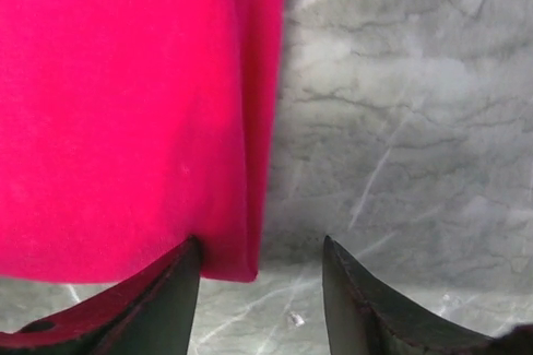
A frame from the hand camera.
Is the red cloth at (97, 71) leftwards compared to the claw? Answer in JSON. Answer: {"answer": true}
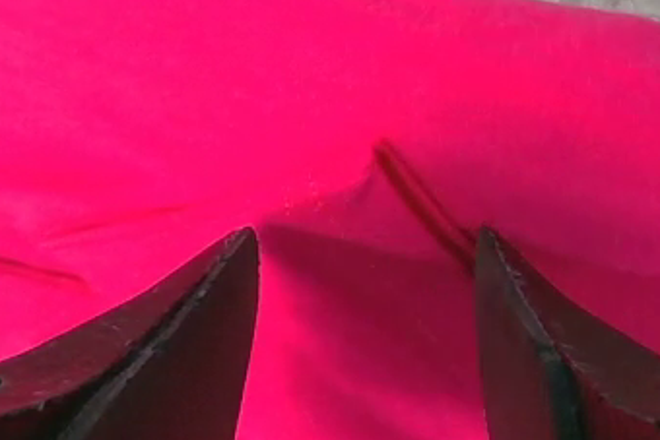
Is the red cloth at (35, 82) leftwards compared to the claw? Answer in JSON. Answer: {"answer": true}
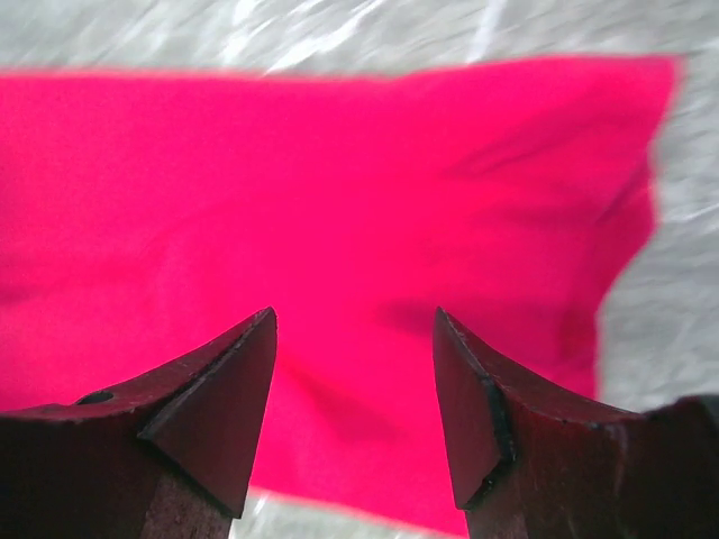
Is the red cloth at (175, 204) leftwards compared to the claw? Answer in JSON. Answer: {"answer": true}
